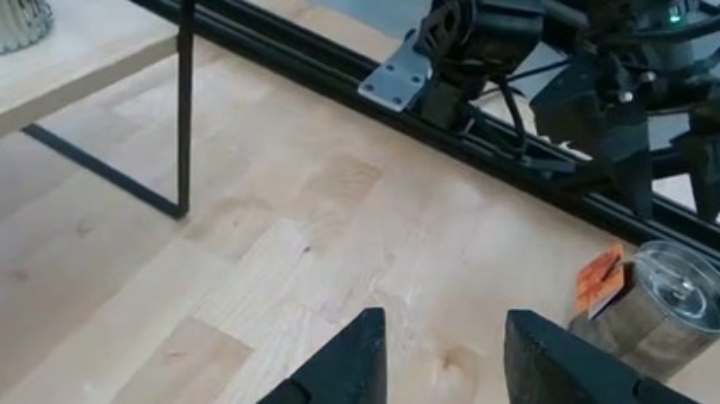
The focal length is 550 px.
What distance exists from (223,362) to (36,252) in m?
0.14

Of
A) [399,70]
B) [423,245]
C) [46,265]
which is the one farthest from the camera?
[399,70]

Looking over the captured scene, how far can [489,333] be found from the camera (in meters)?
0.40

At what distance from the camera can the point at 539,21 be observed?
46.5 centimetres

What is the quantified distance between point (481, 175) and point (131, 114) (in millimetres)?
322

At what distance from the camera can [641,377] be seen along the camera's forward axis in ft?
0.23

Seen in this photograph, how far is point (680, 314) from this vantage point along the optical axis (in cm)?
32.8

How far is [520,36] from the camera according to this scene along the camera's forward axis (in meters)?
0.46

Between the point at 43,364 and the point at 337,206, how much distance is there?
23.4 centimetres

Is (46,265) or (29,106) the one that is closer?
(29,106)

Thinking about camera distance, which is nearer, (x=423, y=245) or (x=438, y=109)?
(x=423, y=245)

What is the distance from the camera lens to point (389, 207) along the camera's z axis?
18.59 inches

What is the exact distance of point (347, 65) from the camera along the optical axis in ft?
1.96

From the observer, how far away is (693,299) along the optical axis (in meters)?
0.34

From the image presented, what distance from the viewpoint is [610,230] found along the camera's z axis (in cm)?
51.7

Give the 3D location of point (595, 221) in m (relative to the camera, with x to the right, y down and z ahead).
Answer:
(0.228, 0.019, 0.519)

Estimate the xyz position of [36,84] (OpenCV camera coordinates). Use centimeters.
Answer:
(-14.3, -5.2, 25.3)

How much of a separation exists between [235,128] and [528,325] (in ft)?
1.45

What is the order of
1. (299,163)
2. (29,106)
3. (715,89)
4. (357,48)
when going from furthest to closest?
(357,48) → (299,163) → (715,89) → (29,106)

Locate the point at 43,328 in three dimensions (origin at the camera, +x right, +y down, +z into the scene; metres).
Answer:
(-0.184, 0.074, 0.326)

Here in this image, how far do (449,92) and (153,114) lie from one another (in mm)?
269

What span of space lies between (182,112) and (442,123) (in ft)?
0.91
